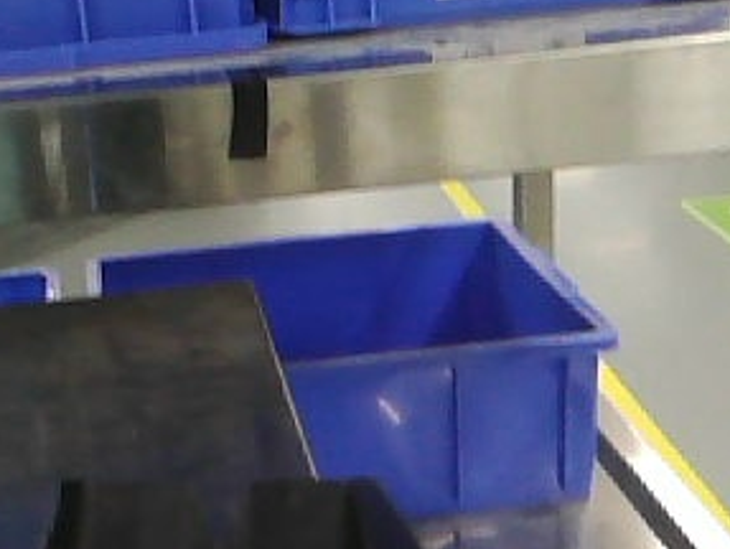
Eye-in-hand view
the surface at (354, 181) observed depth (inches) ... 24.3
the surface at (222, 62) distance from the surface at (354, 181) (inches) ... 5.0
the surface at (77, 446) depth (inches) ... 18.6
